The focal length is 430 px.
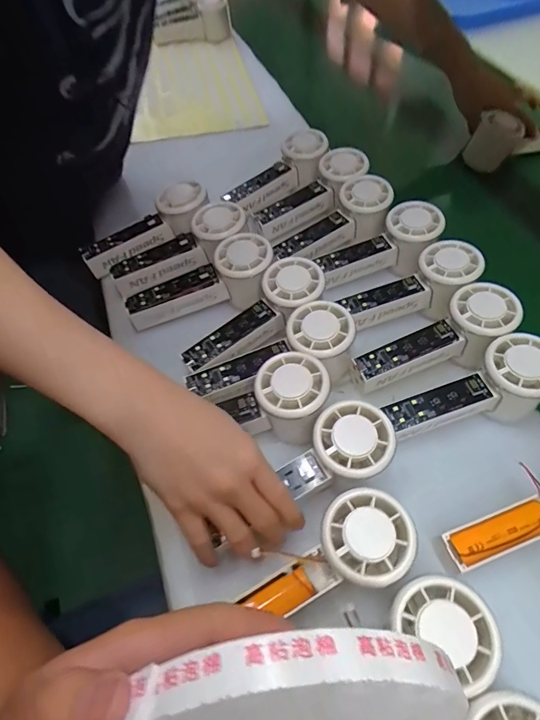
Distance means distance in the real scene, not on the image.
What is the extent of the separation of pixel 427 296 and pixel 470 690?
0.31m

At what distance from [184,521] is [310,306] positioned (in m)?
0.20

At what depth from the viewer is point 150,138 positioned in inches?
24.52

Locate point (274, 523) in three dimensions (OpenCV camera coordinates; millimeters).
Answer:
(3, 108, 282)

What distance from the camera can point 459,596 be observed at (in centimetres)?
24.6

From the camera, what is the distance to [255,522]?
0.28 metres

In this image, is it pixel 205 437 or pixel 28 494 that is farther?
pixel 28 494

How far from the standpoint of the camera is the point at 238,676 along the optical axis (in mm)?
130

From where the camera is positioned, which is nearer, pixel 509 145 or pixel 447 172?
pixel 509 145

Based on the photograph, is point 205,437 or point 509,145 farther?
point 509,145

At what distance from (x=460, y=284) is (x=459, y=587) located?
0.832 feet

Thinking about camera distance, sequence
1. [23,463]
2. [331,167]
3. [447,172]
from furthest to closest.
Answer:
[23,463] → [447,172] → [331,167]

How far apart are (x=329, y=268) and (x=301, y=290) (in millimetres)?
72

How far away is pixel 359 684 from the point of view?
13.0cm

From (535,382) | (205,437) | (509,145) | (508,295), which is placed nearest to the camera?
(205,437)

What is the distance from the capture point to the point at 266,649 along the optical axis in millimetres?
135

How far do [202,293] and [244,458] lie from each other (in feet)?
0.68

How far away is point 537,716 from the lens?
21.4 centimetres

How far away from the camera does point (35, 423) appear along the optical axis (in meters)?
1.14

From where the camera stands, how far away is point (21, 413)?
1113 mm

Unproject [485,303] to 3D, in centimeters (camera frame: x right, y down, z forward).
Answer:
(18.7, -4.9, 37.0)

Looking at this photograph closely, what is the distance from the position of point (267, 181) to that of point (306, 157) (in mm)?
57

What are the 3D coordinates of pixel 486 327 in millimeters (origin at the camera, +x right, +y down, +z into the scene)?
(183, -27, 360)
